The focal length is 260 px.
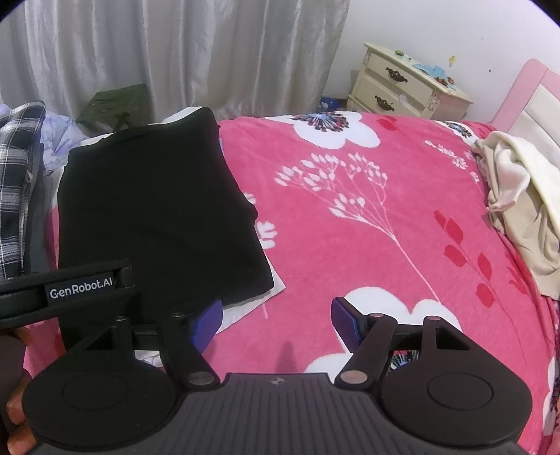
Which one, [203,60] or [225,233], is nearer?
[225,233]

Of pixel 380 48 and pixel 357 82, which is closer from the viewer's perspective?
pixel 380 48

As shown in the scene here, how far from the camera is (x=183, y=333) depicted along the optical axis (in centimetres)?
7.7

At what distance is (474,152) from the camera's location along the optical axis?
605mm

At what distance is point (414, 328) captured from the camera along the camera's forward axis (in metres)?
0.08

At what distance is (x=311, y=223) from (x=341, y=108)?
1.49 metres

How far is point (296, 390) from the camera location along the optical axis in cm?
5.2

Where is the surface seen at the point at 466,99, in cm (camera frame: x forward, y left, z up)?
(94.3, -97.3, 72.6)

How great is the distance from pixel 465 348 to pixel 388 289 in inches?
10.04

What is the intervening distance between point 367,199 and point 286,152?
0.487 feet

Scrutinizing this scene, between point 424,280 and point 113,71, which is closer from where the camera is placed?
point 424,280

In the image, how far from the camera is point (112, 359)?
0.182 feet

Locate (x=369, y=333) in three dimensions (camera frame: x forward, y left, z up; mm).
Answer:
(78, -30, -31)

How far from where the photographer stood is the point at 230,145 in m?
0.39

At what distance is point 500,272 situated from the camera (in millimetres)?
360

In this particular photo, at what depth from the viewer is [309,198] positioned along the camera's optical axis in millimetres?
357

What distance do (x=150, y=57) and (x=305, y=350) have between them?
3.955 feet
